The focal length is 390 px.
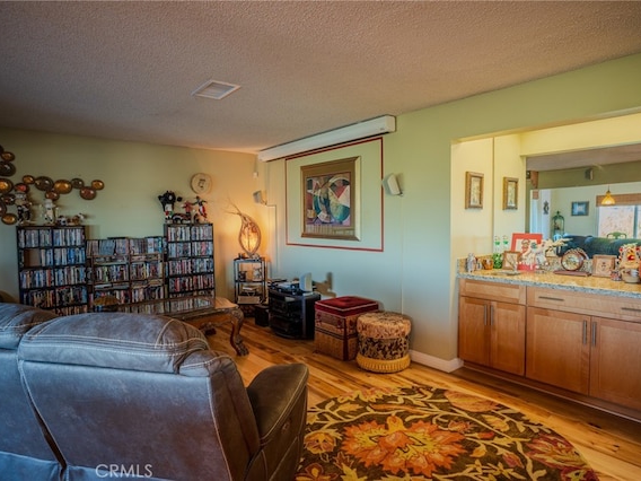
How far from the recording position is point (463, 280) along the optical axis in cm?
342

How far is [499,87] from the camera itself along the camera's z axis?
293 cm

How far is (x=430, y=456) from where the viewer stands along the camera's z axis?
7.27 feet

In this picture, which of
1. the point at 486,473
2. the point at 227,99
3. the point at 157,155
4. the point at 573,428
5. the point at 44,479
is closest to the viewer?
the point at 44,479

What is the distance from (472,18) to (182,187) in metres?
4.29

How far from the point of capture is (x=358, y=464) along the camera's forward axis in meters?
2.16

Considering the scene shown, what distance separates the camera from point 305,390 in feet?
6.16

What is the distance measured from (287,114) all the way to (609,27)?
2500mm

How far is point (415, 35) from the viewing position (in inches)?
82.4

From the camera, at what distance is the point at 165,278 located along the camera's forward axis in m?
5.01

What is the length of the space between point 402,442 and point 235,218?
163 inches

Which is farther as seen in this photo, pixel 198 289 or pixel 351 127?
pixel 198 289

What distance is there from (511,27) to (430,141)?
1503 millimetres

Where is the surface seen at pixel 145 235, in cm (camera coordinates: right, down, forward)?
(-224, -7, 503)

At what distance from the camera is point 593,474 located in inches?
79.1

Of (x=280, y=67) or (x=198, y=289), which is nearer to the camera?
(x=280, y=67)

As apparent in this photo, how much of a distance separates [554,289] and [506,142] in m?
1.67

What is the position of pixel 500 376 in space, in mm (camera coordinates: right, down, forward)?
(1525, 1151, 3262)

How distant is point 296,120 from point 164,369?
3.20 meters

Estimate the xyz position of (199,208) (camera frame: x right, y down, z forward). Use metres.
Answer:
(-1.65, -0.44, 5.35)

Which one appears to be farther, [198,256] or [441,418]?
[198,256]

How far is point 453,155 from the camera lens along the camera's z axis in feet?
11.0

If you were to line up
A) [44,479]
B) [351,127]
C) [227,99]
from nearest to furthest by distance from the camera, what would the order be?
[44,479]
[227,99]
[351,127]
